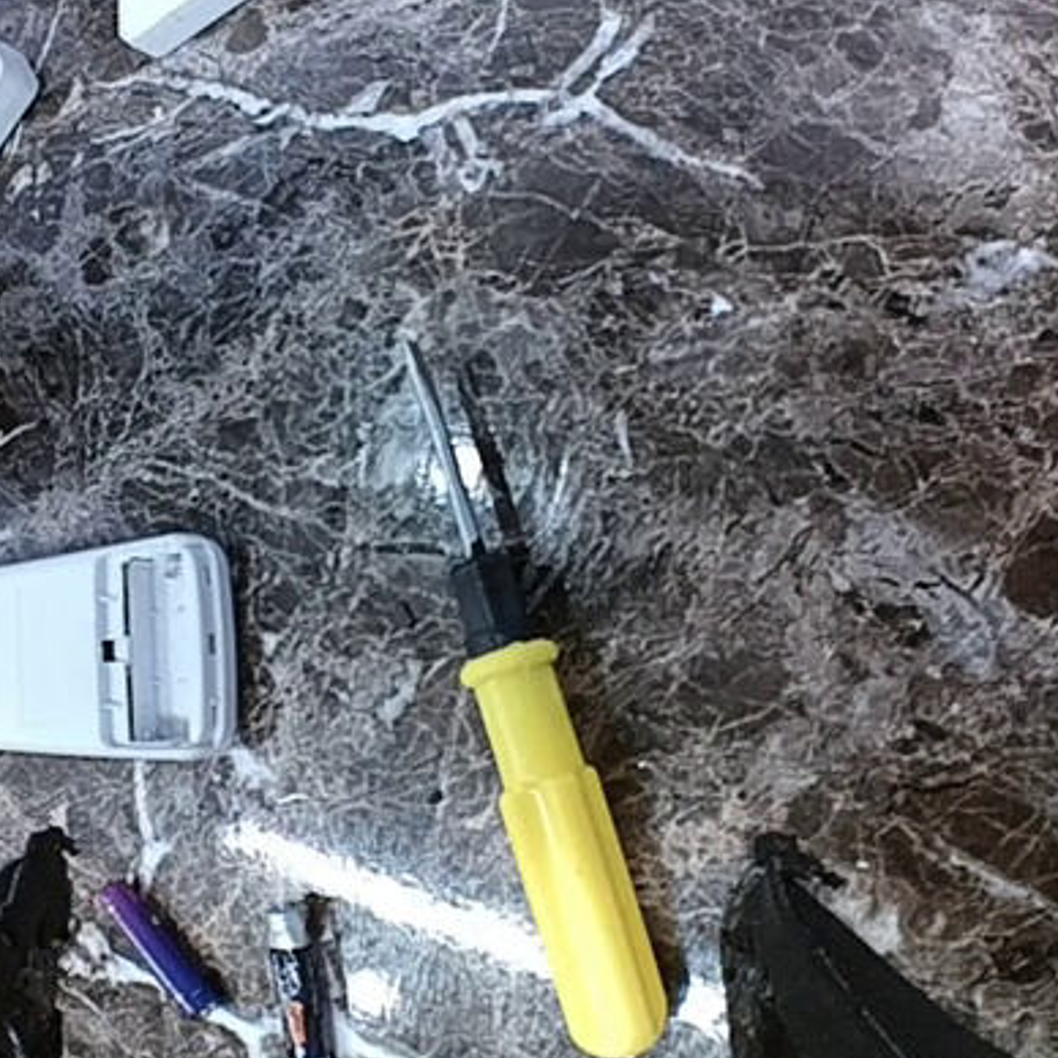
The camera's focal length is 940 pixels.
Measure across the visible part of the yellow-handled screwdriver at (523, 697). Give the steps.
True size ≈ 1.5 cm
Endpoints: (480, 711), (558, 687)
Size in pixels = √((558 - 480)² + (711 - 687)²) = 82 px
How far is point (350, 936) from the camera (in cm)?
19.0
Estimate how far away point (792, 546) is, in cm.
15.6
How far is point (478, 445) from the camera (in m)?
0.195
